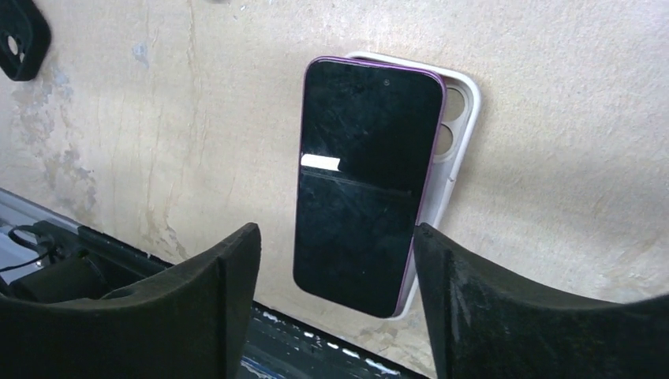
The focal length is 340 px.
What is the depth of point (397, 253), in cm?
18.9
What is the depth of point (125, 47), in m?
0.248
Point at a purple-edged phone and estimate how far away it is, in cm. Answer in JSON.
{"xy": [372, 106], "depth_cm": 16.5}
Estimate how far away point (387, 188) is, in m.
0.178
